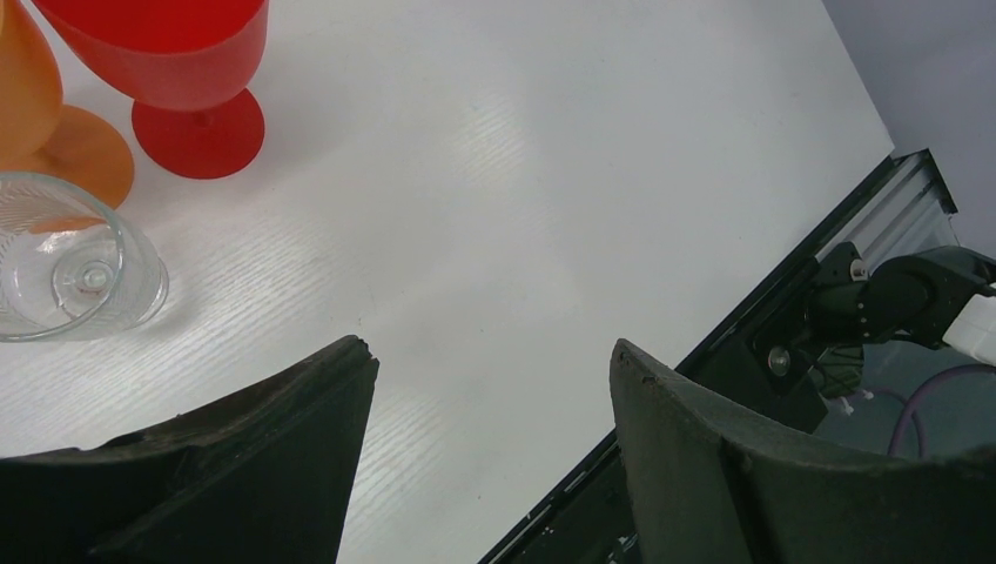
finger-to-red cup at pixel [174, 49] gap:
158mm.
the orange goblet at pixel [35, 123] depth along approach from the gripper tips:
93mm.
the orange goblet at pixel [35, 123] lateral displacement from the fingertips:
183mm left.
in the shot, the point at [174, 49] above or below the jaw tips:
Above.
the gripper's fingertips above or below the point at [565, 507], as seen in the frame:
Above.
